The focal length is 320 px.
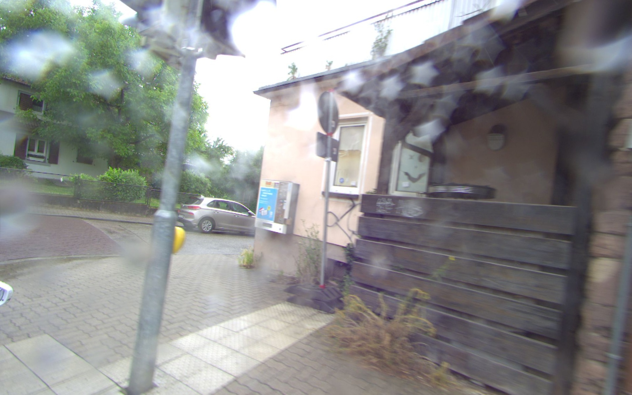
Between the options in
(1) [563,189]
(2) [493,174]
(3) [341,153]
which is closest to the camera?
(1) [563,189]

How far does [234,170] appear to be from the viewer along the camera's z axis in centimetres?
2303

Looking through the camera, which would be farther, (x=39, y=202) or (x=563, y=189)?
(x=39, y=202)

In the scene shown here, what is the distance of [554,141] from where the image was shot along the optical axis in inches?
153

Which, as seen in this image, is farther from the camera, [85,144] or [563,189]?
[85,144]

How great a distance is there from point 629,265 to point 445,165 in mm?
2754

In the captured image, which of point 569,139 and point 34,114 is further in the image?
point 34,114

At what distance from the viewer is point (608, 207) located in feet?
7.64

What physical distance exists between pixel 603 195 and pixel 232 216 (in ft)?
41.8

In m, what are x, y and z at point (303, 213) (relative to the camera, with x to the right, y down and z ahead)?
(-0.29, 0.13, 6.64)

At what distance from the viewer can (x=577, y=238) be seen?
7.82ft

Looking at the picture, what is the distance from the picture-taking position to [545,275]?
2444 mm

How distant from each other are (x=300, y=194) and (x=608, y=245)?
5145 mm

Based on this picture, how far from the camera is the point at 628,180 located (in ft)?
7.07

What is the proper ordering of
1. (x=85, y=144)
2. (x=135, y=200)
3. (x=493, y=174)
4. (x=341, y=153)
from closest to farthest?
(x=493, y=174)
(x=341, y=153)
(x=135, y=200)
(x=85, y=144)

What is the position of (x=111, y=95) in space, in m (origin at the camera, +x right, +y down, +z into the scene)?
(-11.33, -5.85, 17.84)

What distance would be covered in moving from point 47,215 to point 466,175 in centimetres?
1323

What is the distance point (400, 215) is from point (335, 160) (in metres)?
1.94

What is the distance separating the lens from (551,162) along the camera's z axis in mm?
3892

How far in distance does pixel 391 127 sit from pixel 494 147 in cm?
174

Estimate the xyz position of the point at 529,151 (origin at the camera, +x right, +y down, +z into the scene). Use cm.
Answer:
(265, -65, 406)

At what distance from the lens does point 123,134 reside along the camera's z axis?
741 inches

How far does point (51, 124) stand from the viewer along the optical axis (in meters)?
18.4
